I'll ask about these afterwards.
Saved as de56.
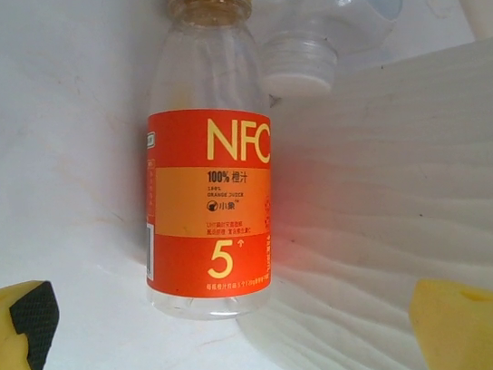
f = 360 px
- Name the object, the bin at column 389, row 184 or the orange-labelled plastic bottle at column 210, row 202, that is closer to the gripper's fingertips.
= orange-labelled plastic bottle
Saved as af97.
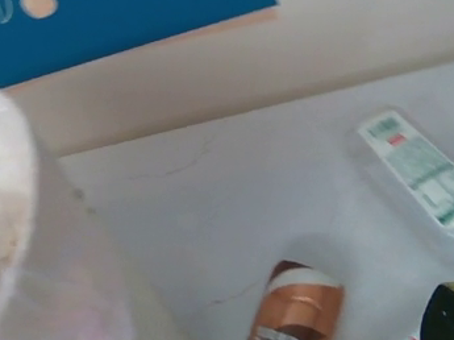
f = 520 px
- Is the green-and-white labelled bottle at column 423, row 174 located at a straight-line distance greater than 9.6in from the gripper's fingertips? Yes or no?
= Yes.
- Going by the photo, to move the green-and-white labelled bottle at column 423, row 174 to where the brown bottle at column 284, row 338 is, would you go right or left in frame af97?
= left
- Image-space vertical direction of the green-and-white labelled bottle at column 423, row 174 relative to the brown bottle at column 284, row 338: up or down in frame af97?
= up
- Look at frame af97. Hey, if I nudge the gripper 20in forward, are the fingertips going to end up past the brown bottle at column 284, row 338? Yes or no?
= Yes.
